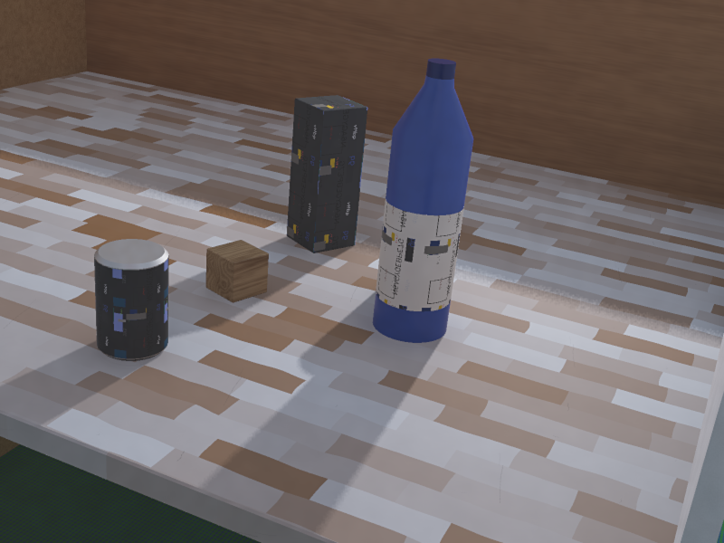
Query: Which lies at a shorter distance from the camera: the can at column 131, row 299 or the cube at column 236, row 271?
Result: The closer one is the can.
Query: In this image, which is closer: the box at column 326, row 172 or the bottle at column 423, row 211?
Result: The bottle is the nearer one.
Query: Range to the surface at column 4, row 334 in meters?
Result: About 0.976 metres.
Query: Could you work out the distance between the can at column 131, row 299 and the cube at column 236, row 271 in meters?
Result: Close to 0.185 metres.
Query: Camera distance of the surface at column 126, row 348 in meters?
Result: About 0.938 metres.
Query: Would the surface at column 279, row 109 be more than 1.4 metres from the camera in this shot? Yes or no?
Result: yes
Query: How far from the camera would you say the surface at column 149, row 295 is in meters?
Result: 0.924 metres from the camera.
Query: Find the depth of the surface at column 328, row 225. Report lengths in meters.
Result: Roughly 1.254 metres.
